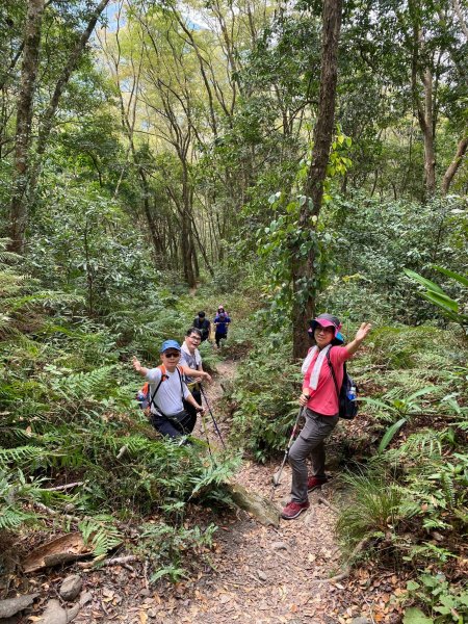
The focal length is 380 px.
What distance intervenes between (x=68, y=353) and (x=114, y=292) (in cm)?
348

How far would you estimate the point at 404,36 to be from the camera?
33.2 ft

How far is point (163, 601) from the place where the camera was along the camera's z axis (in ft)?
9.05

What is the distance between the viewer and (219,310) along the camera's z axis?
11.4m

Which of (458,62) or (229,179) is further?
(229,179)

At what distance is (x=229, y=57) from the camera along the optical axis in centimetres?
1873

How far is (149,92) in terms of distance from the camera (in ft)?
80.7

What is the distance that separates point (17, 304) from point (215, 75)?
2241 centimetres

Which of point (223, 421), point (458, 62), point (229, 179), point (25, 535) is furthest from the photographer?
point (229, 179)

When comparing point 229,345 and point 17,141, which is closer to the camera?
point 17,141

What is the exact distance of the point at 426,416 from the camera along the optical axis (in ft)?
13.2

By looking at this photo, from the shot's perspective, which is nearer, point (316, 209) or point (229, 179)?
point (316, 209)

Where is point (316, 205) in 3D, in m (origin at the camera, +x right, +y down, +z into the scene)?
(1.21, -1.56, 5.55)

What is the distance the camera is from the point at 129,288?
9.09 meters

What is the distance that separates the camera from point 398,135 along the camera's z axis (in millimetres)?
27766

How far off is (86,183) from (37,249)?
3.24 metres

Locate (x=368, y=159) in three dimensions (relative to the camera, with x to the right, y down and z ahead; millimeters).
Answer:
(6649, -7522, 18750)

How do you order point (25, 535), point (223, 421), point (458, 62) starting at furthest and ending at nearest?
1. point (458, 62)
2. point (223, 421)
3. point (25, 535)

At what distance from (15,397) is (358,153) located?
1757 cm

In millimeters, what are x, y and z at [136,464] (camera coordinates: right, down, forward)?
(-931, 1458, 3635)

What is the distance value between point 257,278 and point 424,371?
11037mm

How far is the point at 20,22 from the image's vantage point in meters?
9.03

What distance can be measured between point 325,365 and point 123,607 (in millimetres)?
2633
